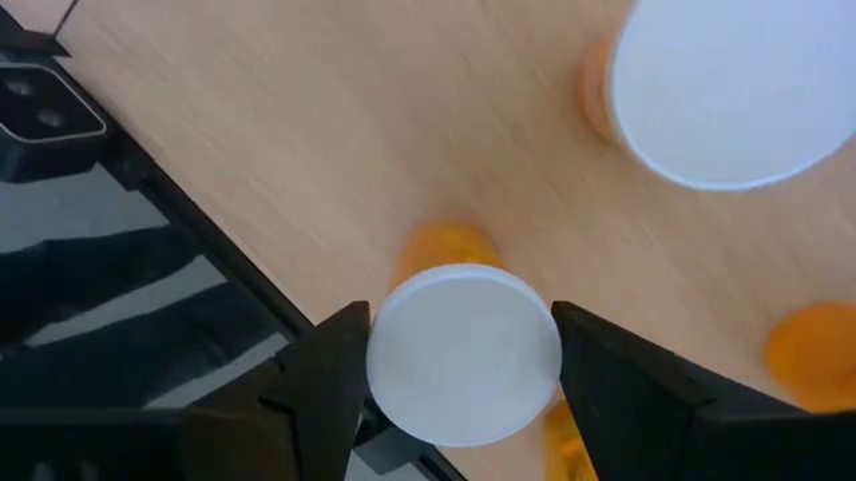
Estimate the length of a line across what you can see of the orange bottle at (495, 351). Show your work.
True size ≈ 4.1 cm
Endpoints: (382, 305), (558, 378)
Size in pixels = √((558 − 382)² + (378 − 305)²) = 191 px
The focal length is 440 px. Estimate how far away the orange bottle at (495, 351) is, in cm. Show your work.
Distance from the camera = focal length × true size ÷ size in pixels = 440 × 4.1 ÷ 191 = 9.4 cm
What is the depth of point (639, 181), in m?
0.15
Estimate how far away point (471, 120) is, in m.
0.15
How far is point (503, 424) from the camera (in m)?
0.10
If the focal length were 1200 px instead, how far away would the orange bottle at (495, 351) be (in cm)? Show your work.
Distance from the camera = focal length × true size ÷ size in pixels = 1200 × 4.1 ÷ 191 = 25.8 cm
